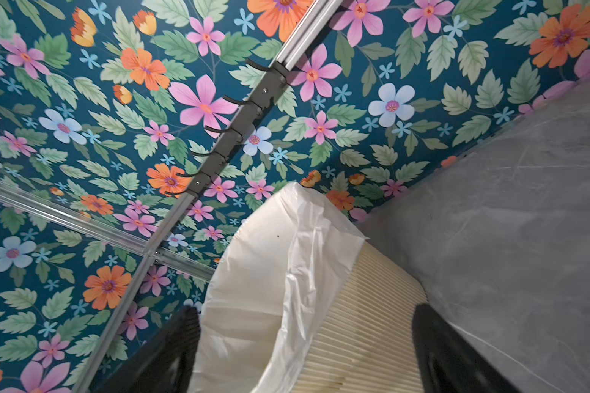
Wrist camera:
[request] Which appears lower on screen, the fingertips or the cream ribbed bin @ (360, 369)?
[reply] In the picture, the cream ribbed bin @ (360, 369) appears lower than the fingertips.
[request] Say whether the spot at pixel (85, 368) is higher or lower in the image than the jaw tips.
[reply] In the image, the spot at pixel (85, 368) appears lower than the jaw tips.
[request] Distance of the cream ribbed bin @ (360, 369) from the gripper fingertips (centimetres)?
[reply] Estimated at 25.9 cm.
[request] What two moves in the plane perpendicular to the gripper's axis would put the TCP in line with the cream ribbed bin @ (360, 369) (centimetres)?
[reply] Move the gripper 6.9 cm to the right and 22.7 cm down.
